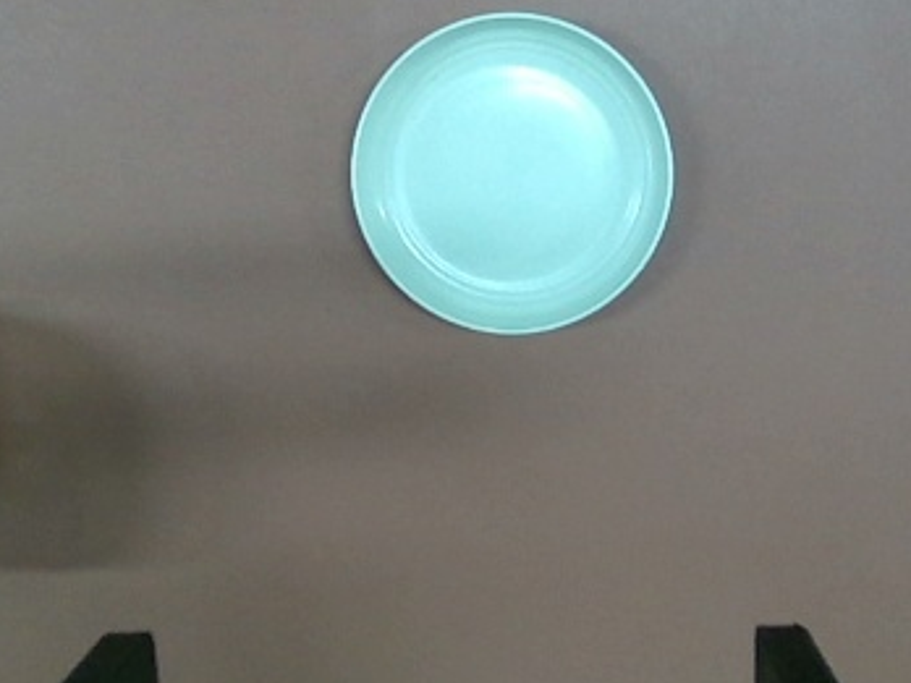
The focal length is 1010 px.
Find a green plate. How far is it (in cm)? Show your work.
Position in the image: (509, 163)
Opposite edges: (352, 174), (671, 174)
Apparent span = 671 - 352 = 319 px
Real span ≈ 19.8 cm
Depth = focal length · real span / apparent span = 1010 · 19.8 / 319 = 62.7 cm
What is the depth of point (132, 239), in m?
0.661
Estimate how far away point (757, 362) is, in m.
0.667
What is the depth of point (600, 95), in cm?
62.5
